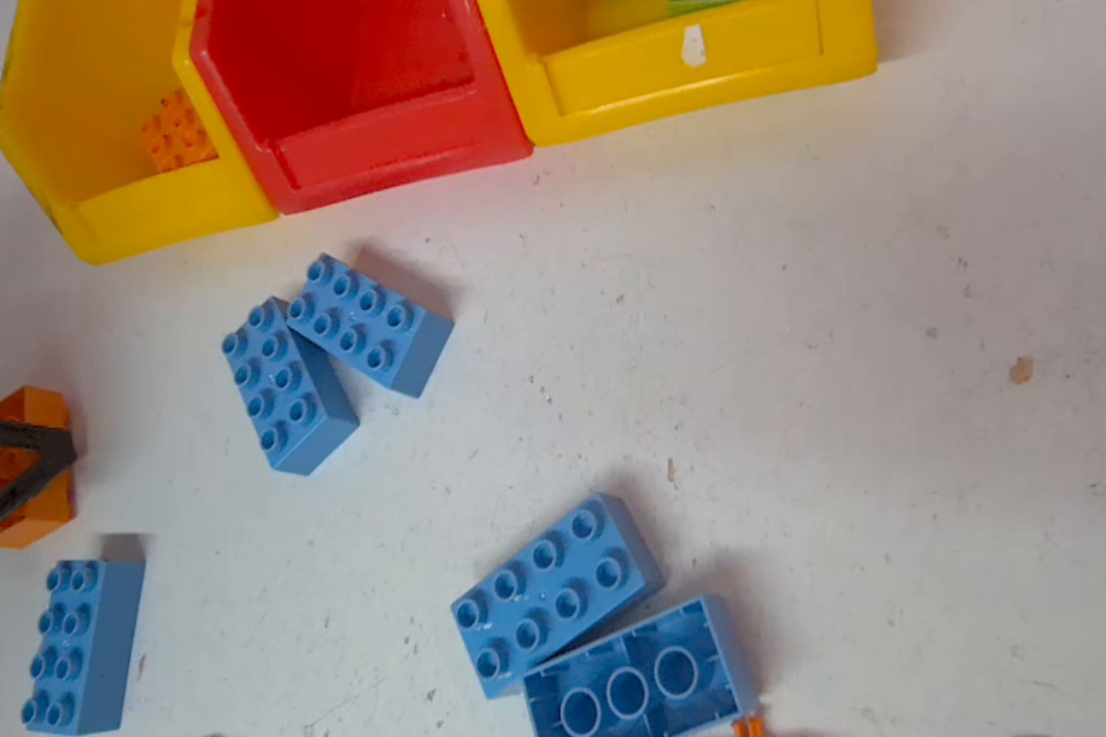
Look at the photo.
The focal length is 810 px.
Determine whether the blue lego near (583,574) is narrower than 20 mm. Reply YES or NO.
NO

What is the longest dimension of the blue lego near (583,574), in millimeters? Leave out the unit.
67

Need depth of the end yellow bin near (100,41) from the camera. [millimeters] Leave out the unit.
397

